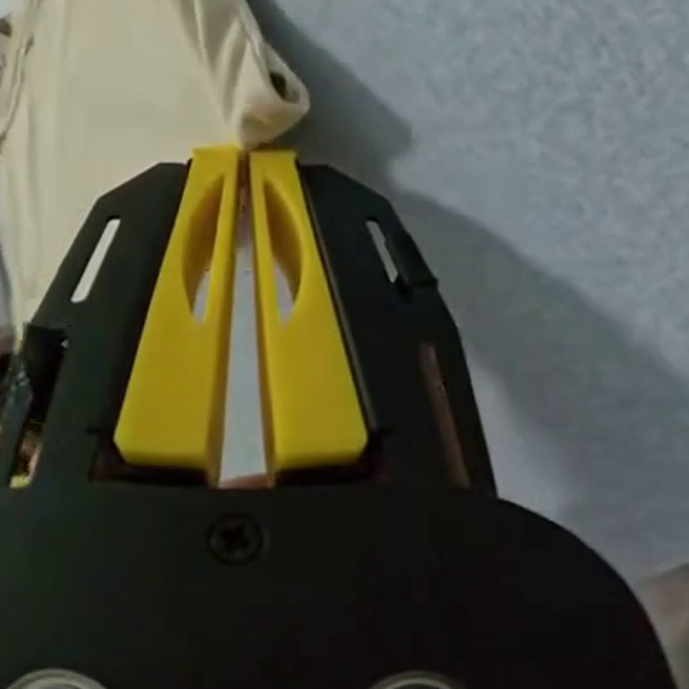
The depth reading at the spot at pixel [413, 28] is 15.0 centimetres.
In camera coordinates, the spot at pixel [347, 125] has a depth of 18.6 centimetres.
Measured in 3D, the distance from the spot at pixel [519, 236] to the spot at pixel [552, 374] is 4.9 centimetres.
